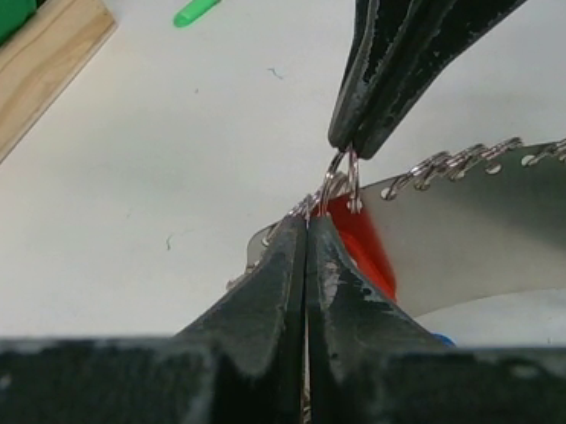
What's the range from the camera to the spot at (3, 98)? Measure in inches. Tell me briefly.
17.1 inches from the camera.
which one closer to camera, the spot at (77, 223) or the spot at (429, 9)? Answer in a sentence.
It looks like the spot at (429, 9) is nearer.
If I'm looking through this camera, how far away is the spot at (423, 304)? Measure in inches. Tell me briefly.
7.6 inches from the camera.
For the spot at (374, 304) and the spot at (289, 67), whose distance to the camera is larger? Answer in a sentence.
It's the spot at (289, 67).
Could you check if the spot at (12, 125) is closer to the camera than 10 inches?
no
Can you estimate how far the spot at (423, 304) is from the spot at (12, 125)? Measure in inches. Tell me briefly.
Somewhere around 14.4 inches.
